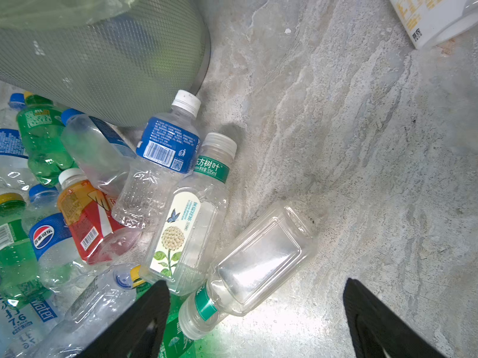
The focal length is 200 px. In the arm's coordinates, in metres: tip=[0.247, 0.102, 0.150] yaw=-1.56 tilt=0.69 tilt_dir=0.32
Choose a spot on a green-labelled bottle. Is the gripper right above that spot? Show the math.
Green-labelled bottle: pixel (15, 242)
Where the gripper would land: (276, 257)
Gap right in the image ≈ -0.347 m
Gap up in the image ≈ 0.002 m
Image right, in the arm's axes = (cos(yaw), sin(yaw)) = (cos(-1.56), sin(-1.56)) = (0.011, -1.000)
Image up, in the arm's axes = (-sin(yaw), cos(yaw)) = (1.000, 0.011)
Move = gap right × image right + gap up × image up = -0.347 × (0.011, -1.000) + 0.002 × (1.000, 0.011) = (-0.002, 0.347) m
Target = tip + move = (0.247, 0.102) + (-0.002, 0.347) = (0.245, 0.449) m
Length of the move = √((-0.002)² + 0.347²) = 0.347 m
Lined up (within 0.02 m)? 0.347 ≥ 0.02, so no
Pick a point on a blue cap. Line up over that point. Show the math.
Blue cap: pixel (67, 117)
Where the gripper would land: (276, 257)
Gap right in the image ≈ -0.308 m
Gap up in the image ≈ 0.167 m
Image right, in the arm's axes = (cos(yaw), sin(yaw)) = (cos(-1.56), sin(-1.56)) = (0.011, -1.000)
Image up, in the arm's axes = (-sin(yaw), cos(yaw)) = (1.000, 0.011)
Move = gap right × image right + gap up × image up = -0.308 × (0.011, -1.000) + 0.167 × (1.000, 0.011) = (0.164, 0.310) m
Target = tip + move = (0.247, 0.102) + (0.164, 0.310) = (0.411, 0.412) m
Length of the move = √(0.164² + 0.310²) = 0.351 m
Lined up before the move (within 0.02 m)? 0.351 ≥ 0.02, so no
